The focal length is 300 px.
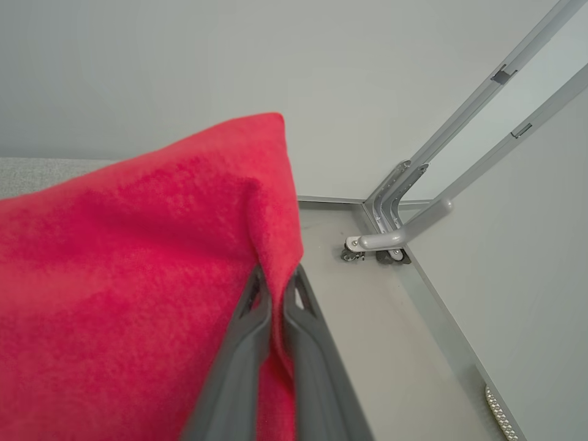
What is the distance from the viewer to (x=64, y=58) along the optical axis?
1.131 ft

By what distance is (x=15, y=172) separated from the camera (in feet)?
0.721

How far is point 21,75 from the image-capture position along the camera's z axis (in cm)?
34.5

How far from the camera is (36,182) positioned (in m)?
0.222

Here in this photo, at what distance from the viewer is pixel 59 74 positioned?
0.354 m
